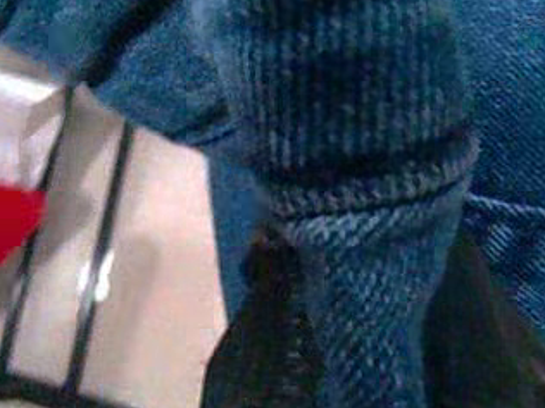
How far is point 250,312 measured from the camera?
2.88 inches

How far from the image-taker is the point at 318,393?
6.2 centimetres

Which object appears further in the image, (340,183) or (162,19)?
(162,19)

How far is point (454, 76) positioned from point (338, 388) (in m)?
0.029

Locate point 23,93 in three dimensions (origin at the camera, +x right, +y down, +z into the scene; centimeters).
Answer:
(-26.3, -11.7, 74.2)

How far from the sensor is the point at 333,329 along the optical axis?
0.061 m

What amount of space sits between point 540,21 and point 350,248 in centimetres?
7.2

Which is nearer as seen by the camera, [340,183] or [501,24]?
[340,183]

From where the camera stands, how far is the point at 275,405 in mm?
61

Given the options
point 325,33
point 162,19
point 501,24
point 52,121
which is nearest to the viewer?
point 325,33

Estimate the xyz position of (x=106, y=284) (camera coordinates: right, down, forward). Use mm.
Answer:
(-214, 104, 914)

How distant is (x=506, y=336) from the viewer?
2.53 inches

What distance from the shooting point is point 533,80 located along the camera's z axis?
0.108 metres

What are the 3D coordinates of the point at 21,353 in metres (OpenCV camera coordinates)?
(-0.336, 0.201, 0.959)

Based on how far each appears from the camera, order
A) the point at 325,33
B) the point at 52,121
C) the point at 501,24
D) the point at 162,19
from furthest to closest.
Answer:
the point at 52,121, the point at 501,24, the point at 162,19, the point at 325,33

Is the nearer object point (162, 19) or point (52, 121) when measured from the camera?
point (162, 19)

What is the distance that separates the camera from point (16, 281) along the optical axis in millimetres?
973

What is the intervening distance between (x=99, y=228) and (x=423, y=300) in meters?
0.907

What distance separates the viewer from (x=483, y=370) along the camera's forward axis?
60mm

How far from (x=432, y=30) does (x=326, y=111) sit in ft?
0.038

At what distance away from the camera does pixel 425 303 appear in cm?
6.3

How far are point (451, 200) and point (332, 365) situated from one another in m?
0.018
